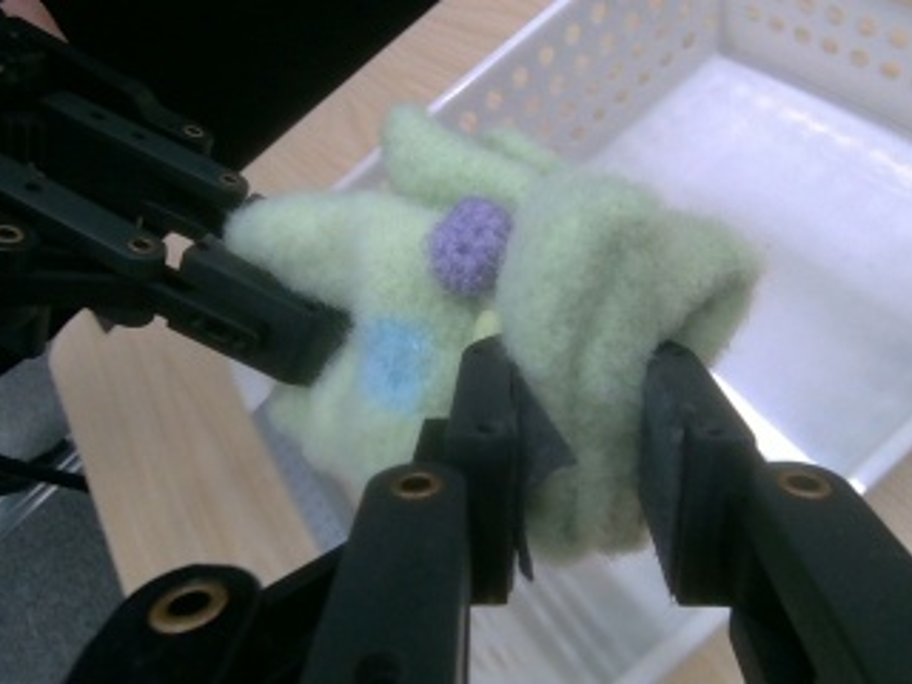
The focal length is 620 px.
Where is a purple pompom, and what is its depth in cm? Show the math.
Position in the image: (468, 243)
Edges: (454, 292), (480, 199)
Apparent size = √((480 − 454)² + (292 − 199)²) = 97 px
Physical size ≈ 1.5 cm
Depth = focal length × physical size ÷ apparent size = 620 × 1.5 ÷ 97 = 9.6 cm
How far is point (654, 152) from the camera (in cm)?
31.3
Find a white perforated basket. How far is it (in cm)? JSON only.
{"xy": [887, 132], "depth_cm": 27.4}
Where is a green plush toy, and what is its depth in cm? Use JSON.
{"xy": [517, 246], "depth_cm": 9.1}
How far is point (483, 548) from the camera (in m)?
0.073
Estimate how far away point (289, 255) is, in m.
0.138
